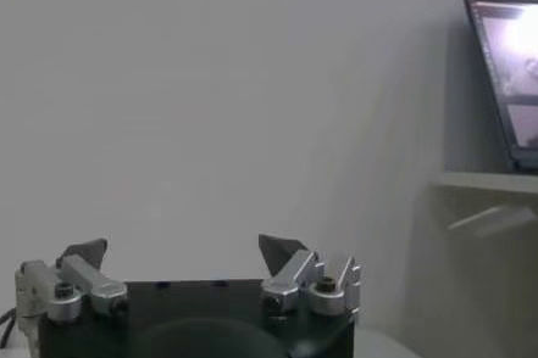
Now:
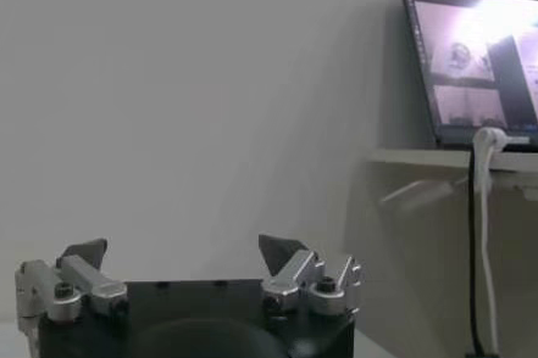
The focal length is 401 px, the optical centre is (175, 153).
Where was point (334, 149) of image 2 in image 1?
[397, 172]
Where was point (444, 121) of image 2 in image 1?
[521, 143]
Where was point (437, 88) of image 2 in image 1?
[511, 108]
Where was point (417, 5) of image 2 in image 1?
[485, 22]
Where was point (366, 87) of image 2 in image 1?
[430, 107]
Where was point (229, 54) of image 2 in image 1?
[287, 77]
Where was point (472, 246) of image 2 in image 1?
out of view
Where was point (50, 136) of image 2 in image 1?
[112, 163]
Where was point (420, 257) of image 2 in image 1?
[494, 287]
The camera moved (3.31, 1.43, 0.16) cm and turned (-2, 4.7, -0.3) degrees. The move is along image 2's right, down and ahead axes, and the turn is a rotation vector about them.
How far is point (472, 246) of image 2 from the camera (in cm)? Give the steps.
Same point in image 1: out of view, so can't triangulate
Estimated depth ≈ 38.4 cm
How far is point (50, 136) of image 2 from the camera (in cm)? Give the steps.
Same point in image 1: (112, 163)
Lens distortion: small
Corrected for the turn = (112, 163) rotated by (2, -4.7, 0.3) degrees = (78, 149)
Shift in x = 78 − 50 = 28 px
Pixels from centre = 78 − 175 = -97 px
Depth = (focal length × move right − pixels from centre × move ahead) ÷ shift = (401 × 3.31 − (-97) × 0.16) ÷ 28 = (1327.31 − (-15.52)) ÷ 28 = 1342.83 ÷ 28 = 48.0 cm
